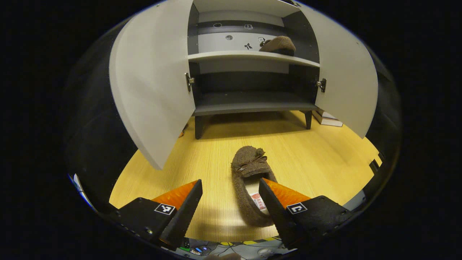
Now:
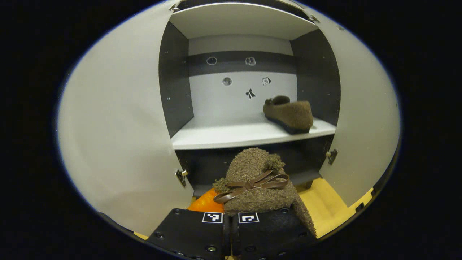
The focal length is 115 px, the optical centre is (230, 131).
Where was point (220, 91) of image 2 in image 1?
[223, 43]
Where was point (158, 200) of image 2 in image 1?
[170, 73]
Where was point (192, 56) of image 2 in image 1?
[201, 22]
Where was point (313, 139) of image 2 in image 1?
[304, 79]
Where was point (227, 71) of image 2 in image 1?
[229, 31]
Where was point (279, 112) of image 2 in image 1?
[269, 45]
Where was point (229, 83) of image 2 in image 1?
[230, 38]
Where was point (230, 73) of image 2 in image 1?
[232, 32]
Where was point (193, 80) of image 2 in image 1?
[201, 37]
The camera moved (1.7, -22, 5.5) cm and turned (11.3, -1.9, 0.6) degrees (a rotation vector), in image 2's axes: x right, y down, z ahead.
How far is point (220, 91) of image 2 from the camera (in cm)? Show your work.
Match in image 1: (223, 43)
Lens distortion: too large to triangulate
Depth ≈ 48.5 cm
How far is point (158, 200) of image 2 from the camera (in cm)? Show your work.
Match in image 1: (170, 73)
Lens distortion: too large to triangulate
Depth ≈ 13.5 cm
